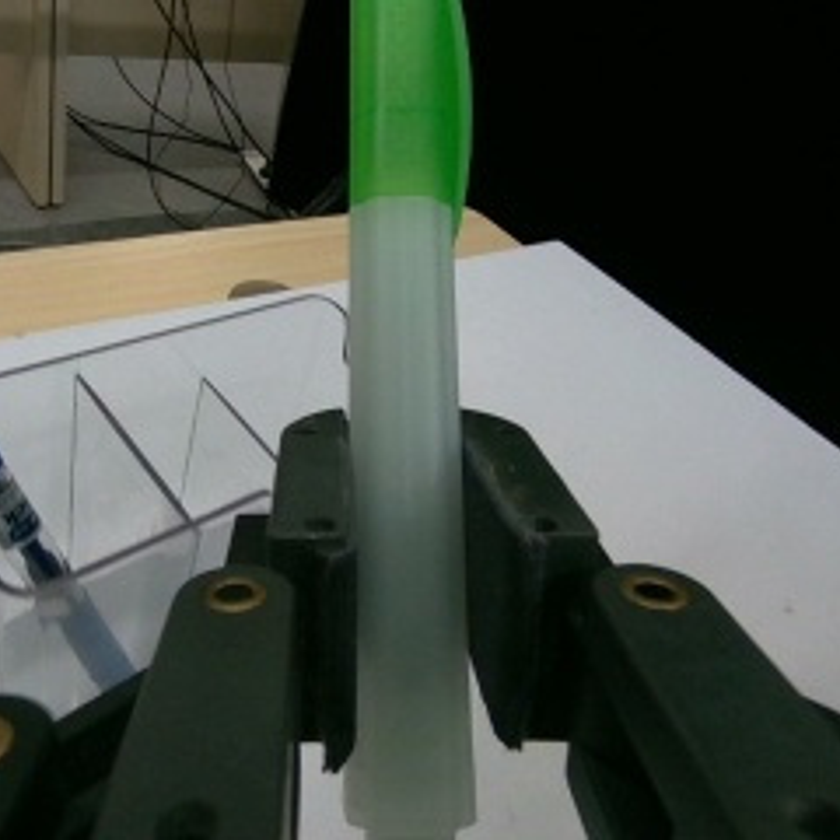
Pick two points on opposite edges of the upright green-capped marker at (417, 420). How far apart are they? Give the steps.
Physical size ≈ 1.3 cm
Edges: (351, 420), (460, 420)
Apparent size = 460 − 351 = 109 px
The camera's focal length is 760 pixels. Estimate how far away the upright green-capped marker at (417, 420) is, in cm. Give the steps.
Depth = focal length × physical size / apparent size = 760 × 1.3 / 109 = 9.1 cm
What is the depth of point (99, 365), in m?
0.200
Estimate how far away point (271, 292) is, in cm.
46.1
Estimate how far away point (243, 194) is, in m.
1.939
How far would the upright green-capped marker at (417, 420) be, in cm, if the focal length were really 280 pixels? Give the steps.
Depth = focal length × physical size / apparent size = 280 × 1.3 / 109 = 3.3 cm
